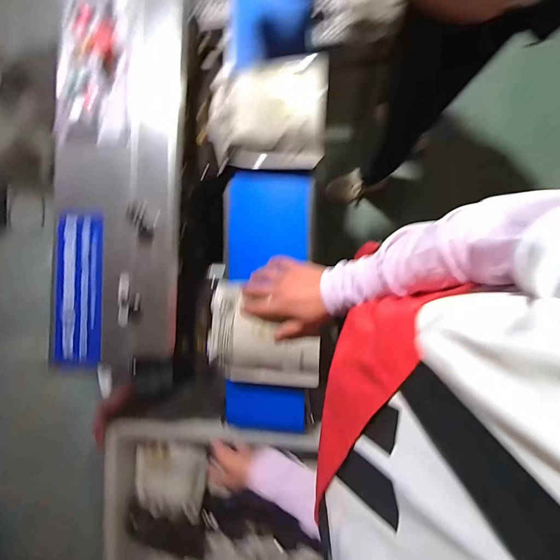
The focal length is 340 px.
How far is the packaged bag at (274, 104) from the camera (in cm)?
53.7
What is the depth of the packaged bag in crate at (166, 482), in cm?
68.1
